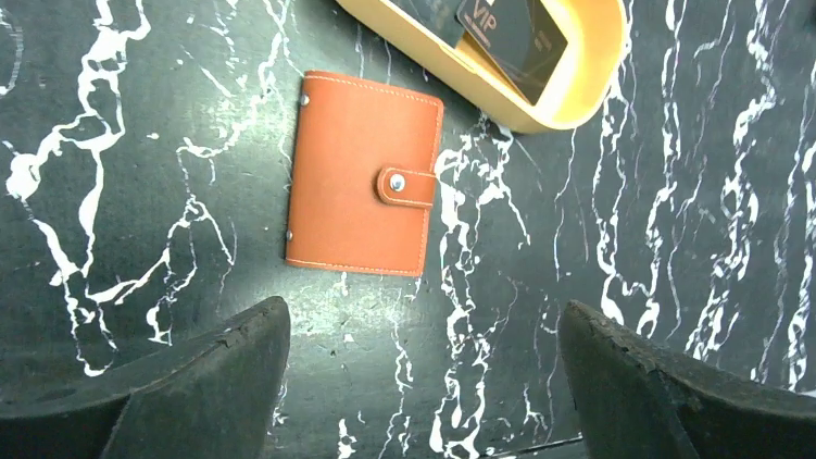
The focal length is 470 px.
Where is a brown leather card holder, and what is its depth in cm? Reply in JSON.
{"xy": [369, 124], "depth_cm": 25.6}
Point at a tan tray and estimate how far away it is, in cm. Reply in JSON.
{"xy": [575, 15], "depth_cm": 31.1}
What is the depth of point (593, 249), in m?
0.359
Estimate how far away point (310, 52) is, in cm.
25.9
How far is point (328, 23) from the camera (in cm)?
26.1
